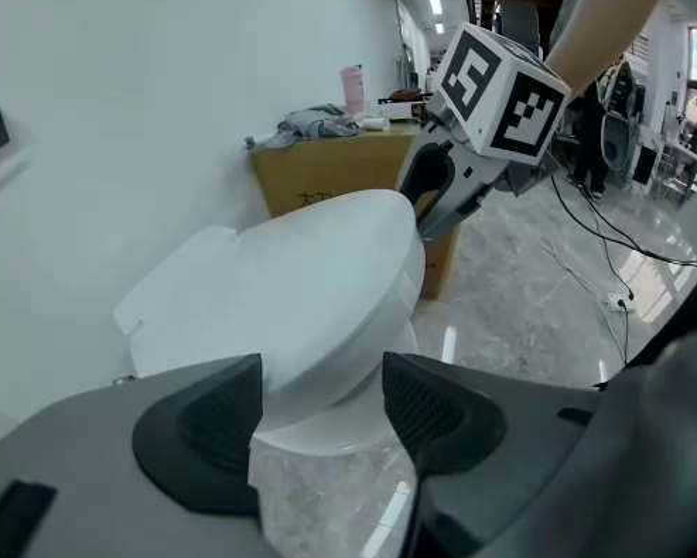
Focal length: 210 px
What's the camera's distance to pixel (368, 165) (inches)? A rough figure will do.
24
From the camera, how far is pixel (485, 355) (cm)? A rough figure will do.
73
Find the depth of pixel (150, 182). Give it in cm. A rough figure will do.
45
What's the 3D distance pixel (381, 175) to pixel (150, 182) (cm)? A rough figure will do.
73
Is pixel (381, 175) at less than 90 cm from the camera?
yes
